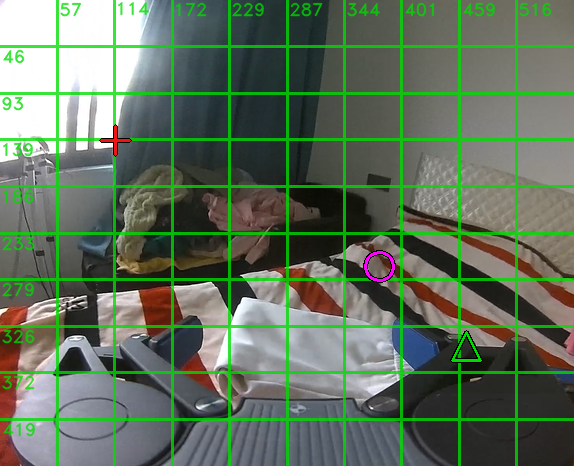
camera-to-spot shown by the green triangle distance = 3 inches
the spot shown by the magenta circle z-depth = 39 inches
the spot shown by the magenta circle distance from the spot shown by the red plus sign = 58 inches
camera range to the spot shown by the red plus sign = 54 inches
